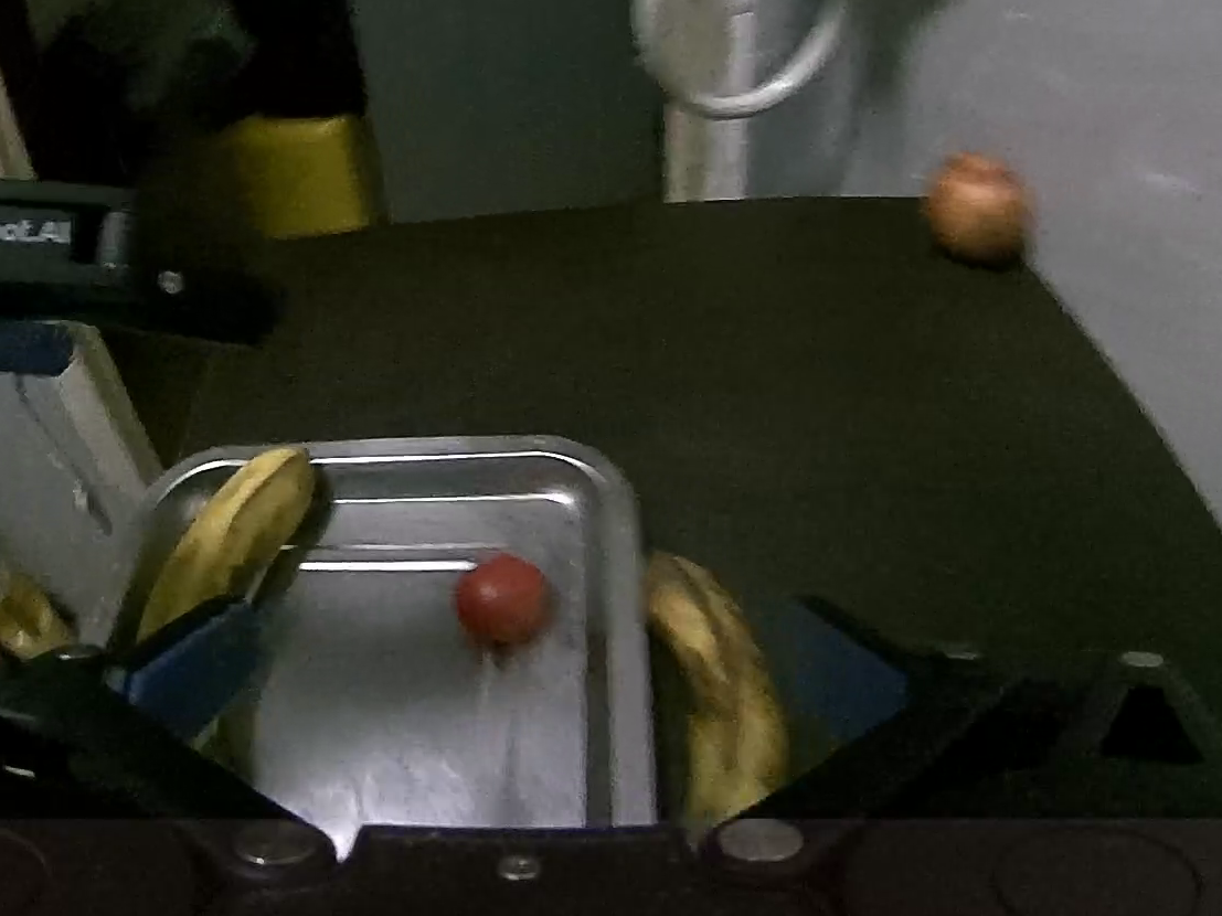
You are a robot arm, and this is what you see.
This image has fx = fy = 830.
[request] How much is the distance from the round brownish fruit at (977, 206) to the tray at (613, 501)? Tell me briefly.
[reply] Approximately 28.4 cm.
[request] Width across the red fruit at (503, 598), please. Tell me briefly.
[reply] It measures about 3.3 cm.
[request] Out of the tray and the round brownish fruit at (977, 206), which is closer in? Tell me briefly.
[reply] Going with the tray.
